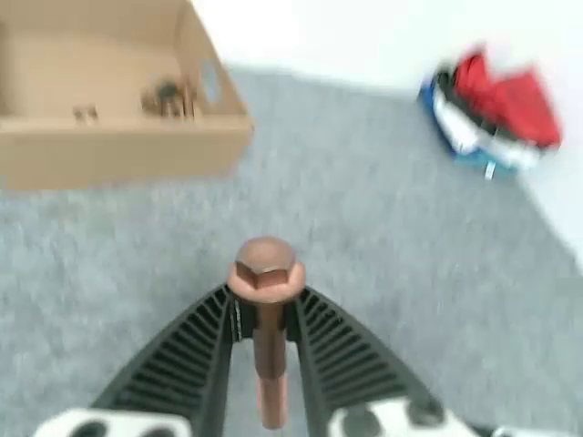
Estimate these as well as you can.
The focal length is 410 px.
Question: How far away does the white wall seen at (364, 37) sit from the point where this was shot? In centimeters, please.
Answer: 56.6 cm.

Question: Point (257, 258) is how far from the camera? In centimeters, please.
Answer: 10.8 cm.

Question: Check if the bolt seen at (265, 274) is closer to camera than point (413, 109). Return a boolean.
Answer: True

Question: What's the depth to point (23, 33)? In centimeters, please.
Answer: 39.5 cm.

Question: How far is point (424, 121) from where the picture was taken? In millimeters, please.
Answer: 665 mm.

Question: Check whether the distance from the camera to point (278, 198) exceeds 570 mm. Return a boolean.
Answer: False

